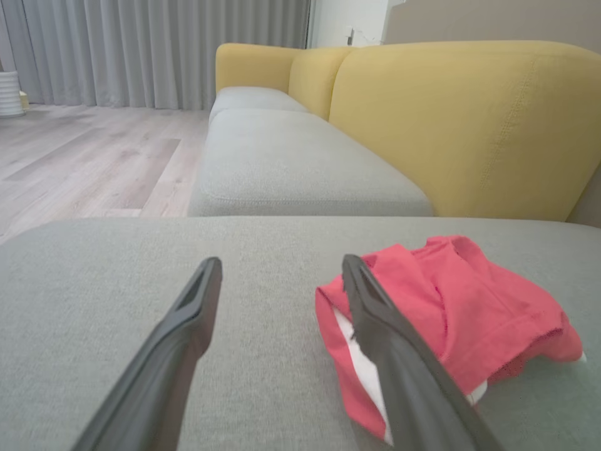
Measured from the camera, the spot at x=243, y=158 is 30.2 inches away.
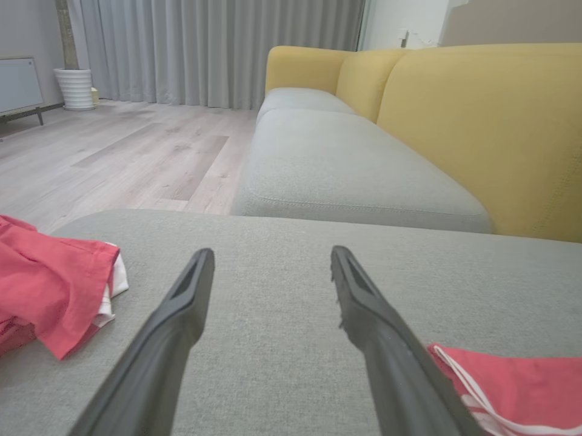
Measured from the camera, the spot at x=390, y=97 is 55.9 inches away.
